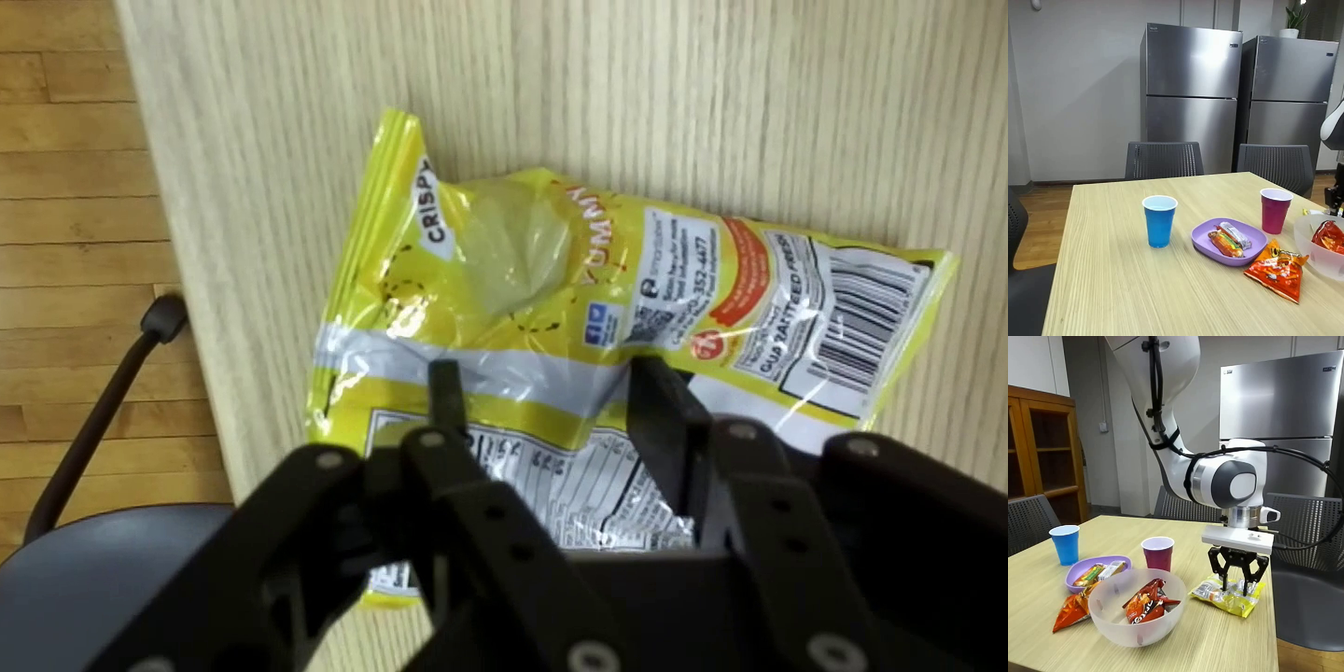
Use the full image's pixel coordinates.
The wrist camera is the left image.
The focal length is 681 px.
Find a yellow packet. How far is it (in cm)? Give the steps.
Location: (553, 328)
Edge pixels: (331, 290), (868, 428)
Span in pixels = √((868 - 331)² + (428 - 290)²) = 554 px
True span ≈ 14.0 cm
Distance = focal length · true span / span in pixels = 681 · 14.0 / 554 = 17.2 cm
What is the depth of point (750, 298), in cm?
16.4
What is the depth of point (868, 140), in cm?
18.3
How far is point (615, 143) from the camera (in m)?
0.180
